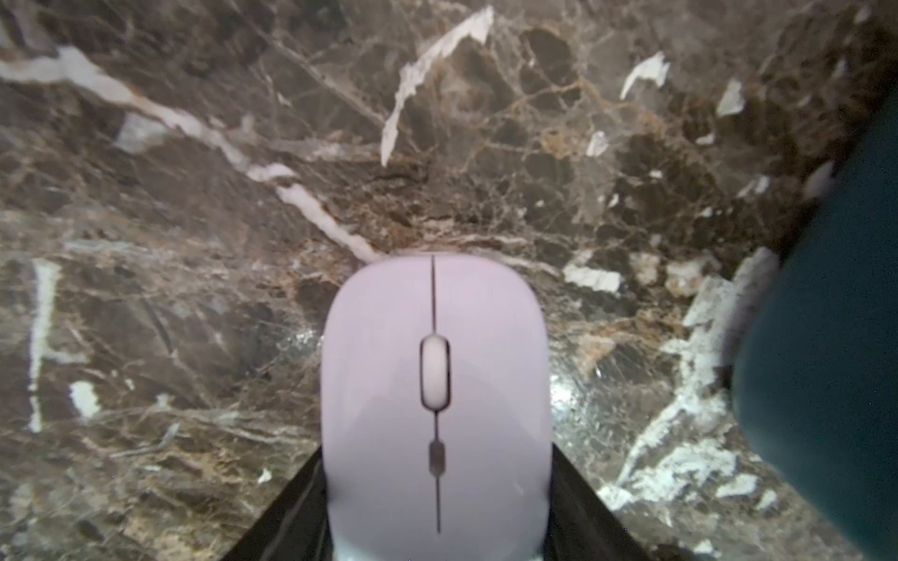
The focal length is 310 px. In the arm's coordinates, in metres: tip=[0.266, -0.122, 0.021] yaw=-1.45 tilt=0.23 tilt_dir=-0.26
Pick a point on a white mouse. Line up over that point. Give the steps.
White mouse: at (438, 412)
Going straight down, the gripper lands at: (439, 457)
Offset right in the image ≈ -0.002 m
Offset up in the image ≈ 0.026 m
Image right, in the arm's axes = (cos(yaw), sin(yaw)) = (cos(-1.45), sin(-1.45)) = (0.121, -0.993)
Image up, in the arm's axes = (-sin(yaw), cos(yaw)) = (0.993, 0.121)
Move = offset right × image right + offset up × image up = -0.002 × (0.121, -0.993) + 0.026 × (0.993, 0.121) = (0.026, 0.005) m
Goal = tip + move = (0.266, -0.122) + (0.026, 0.005) = (0.292, -0.117) m
Length of the move = √(0.026² + 0.005²) = 0.026 m
Lined up before moving (within 0.02 m)? 0.026 ≥ 0.02, so no
